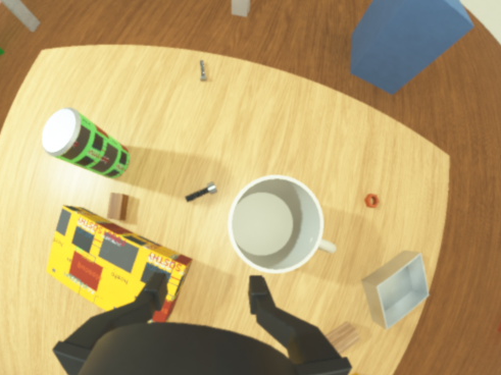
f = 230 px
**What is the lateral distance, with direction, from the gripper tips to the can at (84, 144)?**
From here, 0.133 metres left.

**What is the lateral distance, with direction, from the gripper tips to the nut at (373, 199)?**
From here, 0.230 metres right.

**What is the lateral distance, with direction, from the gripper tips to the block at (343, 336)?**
From here, 0.174 metres right.

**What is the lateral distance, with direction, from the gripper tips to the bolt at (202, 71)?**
From here, 0.028 metres left.

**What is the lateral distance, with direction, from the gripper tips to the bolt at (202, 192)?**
From here, 0.022 metres left.

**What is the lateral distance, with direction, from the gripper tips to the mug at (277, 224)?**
From here, 0.075 metres right.

